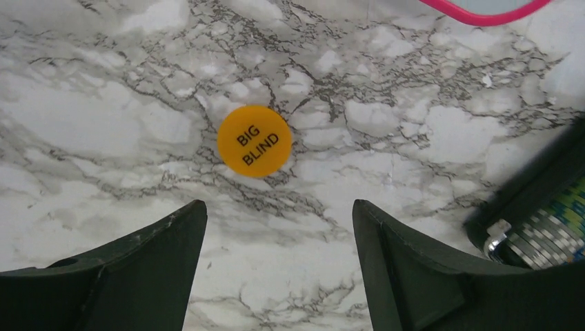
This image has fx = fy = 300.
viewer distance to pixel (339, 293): 25 cm
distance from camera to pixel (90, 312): 6 cm
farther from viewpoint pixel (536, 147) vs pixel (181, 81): Pixel (536, 147)
